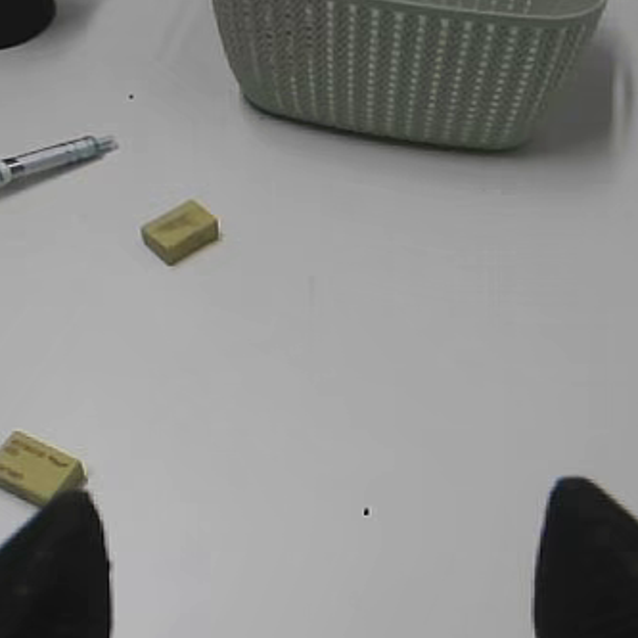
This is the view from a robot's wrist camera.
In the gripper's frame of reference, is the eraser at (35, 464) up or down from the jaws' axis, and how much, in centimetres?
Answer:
Shift 11.7 centimetres down.
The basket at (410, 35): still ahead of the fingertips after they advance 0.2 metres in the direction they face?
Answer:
Yes
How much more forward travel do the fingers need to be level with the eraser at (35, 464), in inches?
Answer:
Roughly 8.8 inches ahead of the tips.
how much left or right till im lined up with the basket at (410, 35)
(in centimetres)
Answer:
Roughly 4.7 centimetres right.
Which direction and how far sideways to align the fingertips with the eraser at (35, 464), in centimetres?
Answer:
Should be 11.1 centimetres left.
